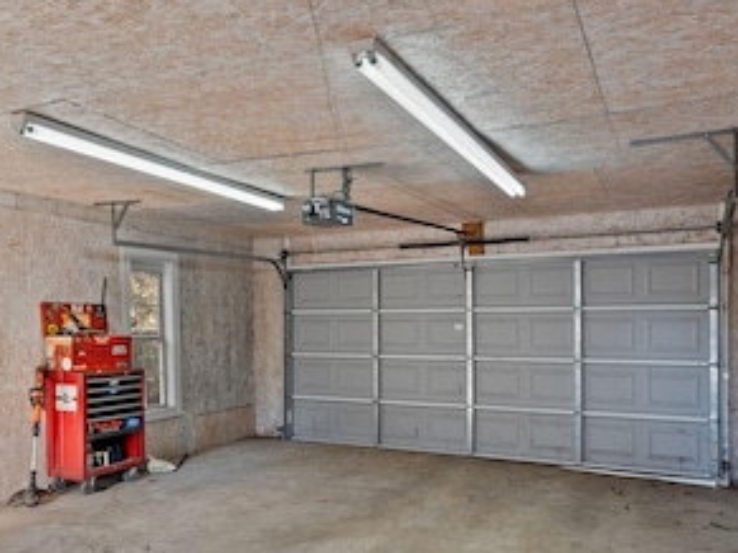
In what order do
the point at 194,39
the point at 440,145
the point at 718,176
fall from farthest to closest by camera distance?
the point at 718,176 → the point at 440,145 → the point at 194,39

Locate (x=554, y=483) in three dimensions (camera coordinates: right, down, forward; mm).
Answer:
(1760, 1979, 5713)

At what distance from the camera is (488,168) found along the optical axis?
4111 millimetres

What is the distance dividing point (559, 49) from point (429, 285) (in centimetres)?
485

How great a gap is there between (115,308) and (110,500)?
80.8 inches

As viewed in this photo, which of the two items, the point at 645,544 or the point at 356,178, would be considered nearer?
the point at 645,544

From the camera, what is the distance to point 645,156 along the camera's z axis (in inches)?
168

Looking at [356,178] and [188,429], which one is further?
[188,429]

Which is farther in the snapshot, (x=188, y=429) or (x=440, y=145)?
(x=188, y=429)

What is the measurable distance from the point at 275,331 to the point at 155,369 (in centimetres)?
170

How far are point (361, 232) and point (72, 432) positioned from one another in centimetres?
389

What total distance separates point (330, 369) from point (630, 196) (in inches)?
162

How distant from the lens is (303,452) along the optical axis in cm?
716

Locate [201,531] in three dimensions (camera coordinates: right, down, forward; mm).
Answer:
(-1187, 1833, 4345)

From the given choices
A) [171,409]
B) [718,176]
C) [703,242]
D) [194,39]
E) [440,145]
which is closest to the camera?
[194,39]

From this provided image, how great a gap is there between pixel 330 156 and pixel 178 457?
429 cm

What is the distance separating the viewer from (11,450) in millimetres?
5281

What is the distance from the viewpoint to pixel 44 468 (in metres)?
5.50

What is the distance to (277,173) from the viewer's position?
4.75 metres

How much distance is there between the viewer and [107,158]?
4018 mm

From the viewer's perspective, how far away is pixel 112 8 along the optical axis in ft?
7.67

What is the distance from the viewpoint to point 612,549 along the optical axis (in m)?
3.93

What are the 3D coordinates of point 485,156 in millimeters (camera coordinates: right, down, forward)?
(722, -717, 3887)
